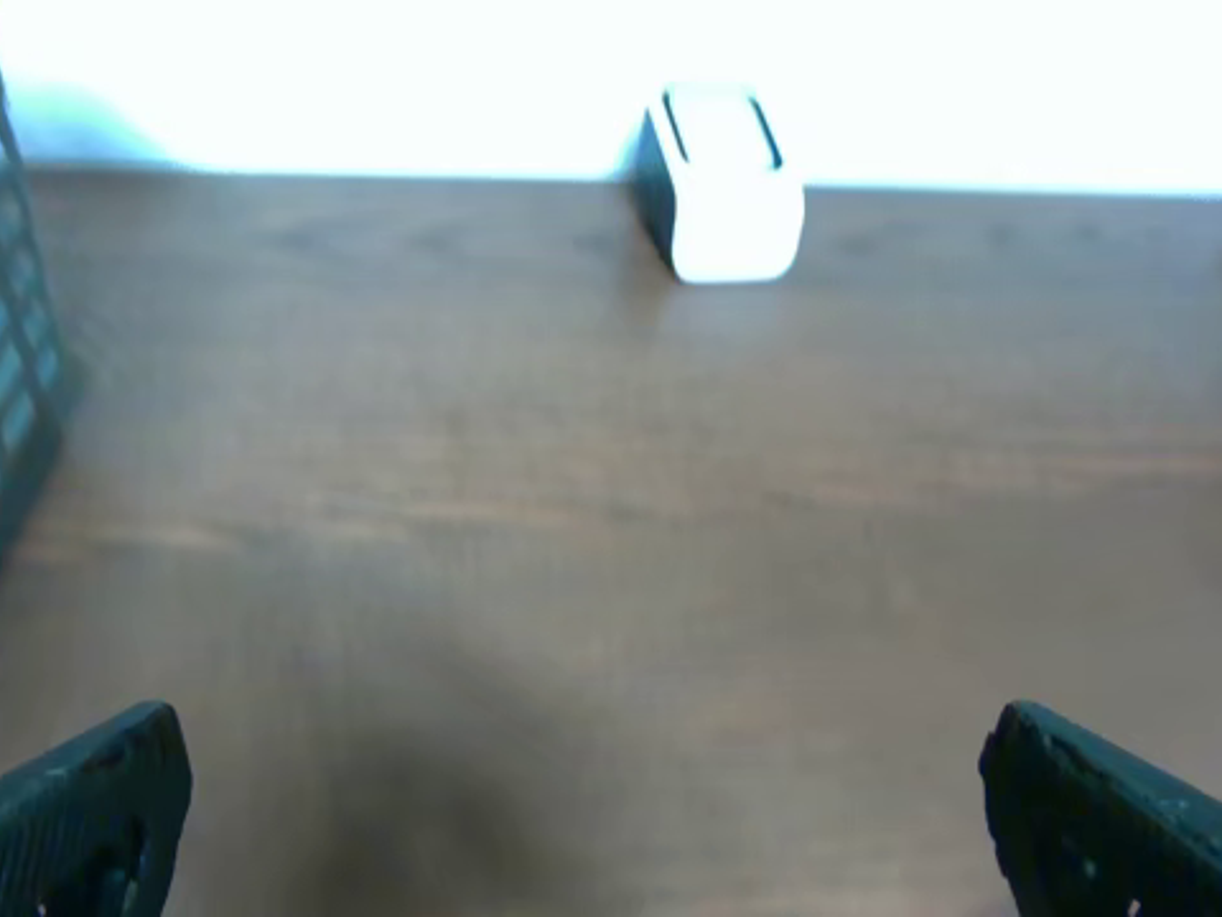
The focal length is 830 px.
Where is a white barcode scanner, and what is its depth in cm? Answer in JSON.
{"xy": [716, 182], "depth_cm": 51.4}
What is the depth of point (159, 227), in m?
0.53
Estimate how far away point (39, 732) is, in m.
0.29
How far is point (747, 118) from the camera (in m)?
0.55
